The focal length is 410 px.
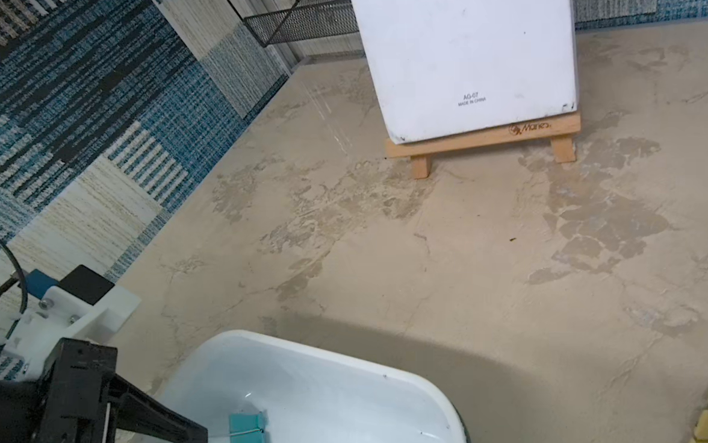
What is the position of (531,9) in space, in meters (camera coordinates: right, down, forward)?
(0.137, -0.150, 0.308)

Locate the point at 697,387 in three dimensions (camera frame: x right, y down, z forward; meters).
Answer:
(0.215, 0.096, 0.212)

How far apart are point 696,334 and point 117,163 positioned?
76.3cm

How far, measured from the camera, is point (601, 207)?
32.6 centimetres

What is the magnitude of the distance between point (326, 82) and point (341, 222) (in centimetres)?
34.5

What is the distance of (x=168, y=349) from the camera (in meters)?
0.494

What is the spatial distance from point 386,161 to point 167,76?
16.87 inches

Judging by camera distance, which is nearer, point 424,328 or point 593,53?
point 424,328

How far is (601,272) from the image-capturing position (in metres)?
0.290

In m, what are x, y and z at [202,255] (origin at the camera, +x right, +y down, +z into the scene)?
(-0.195, 0.046, 0.585)

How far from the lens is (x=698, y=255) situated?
0.260 meters

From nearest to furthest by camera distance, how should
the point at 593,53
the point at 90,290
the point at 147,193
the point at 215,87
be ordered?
1. the point at 90,290
2. the point at 593,53
3. the point at 147,193
4. the point at 215,87

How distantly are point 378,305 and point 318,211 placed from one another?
175 mm

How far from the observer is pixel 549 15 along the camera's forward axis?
304 millimetres

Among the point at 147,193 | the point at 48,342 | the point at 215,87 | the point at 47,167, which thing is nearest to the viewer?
the point at 48,342

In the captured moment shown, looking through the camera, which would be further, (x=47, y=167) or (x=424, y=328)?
(x=47, y=167)

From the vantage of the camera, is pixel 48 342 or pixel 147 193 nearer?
pixel 48 342

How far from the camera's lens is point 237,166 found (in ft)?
2.309

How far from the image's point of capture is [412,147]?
0.417 meters

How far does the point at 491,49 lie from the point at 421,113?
0.267ft

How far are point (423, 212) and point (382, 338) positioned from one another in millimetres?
139

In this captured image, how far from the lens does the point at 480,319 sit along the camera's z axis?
319mm

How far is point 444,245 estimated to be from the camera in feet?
1.274
